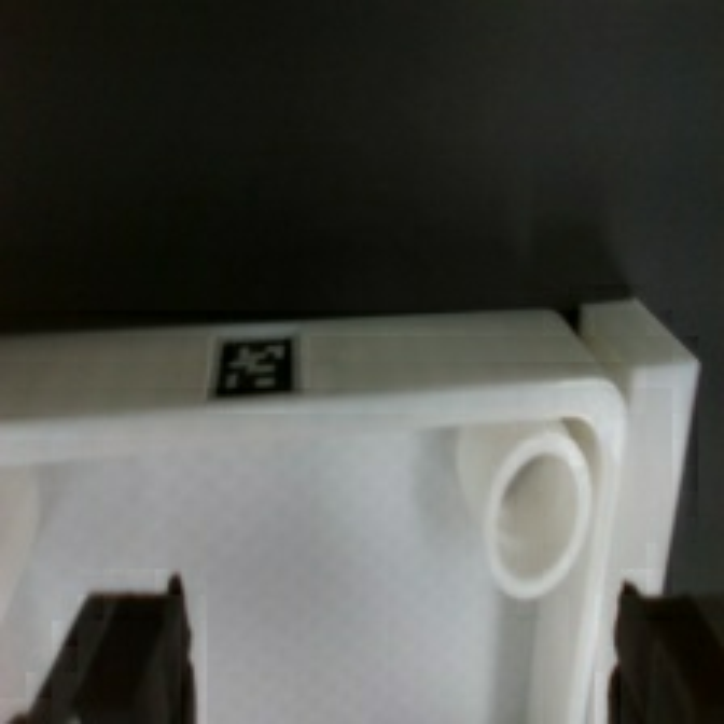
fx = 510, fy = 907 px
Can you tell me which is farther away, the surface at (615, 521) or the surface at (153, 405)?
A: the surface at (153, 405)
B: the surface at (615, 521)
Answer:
B: the surface at (615, 521)
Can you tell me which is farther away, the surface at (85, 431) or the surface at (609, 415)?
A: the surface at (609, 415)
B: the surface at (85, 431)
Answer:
A: the surface at (609, 415)
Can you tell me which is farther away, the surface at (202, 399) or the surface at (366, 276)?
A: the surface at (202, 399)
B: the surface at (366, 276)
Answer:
B: the surface at (366, 276)
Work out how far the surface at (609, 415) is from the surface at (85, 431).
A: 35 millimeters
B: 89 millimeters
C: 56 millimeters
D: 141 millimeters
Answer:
D: 141 millimeters
